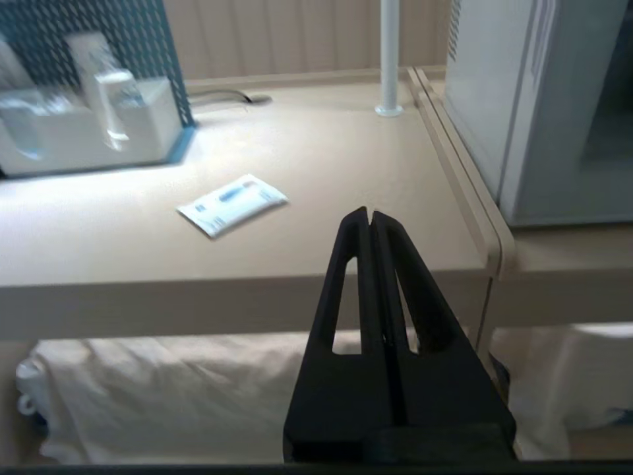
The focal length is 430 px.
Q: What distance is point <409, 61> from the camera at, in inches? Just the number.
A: 39.7
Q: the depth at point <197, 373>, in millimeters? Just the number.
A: 794
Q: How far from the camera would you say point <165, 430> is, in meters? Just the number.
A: 0.835
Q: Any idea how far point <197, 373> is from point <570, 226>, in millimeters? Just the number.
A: 654
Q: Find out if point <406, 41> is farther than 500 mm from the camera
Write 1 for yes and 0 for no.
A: 1
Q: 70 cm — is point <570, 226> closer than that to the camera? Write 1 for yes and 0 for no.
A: 1
